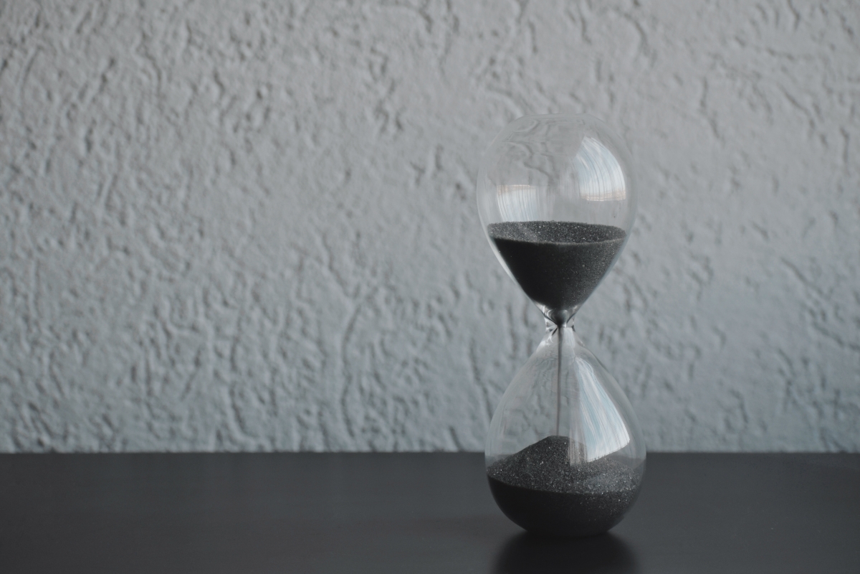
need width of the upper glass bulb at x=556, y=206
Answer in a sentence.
I'd say 2.2 inches.

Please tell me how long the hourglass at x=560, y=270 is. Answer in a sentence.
It comes to about 6.0 inches.

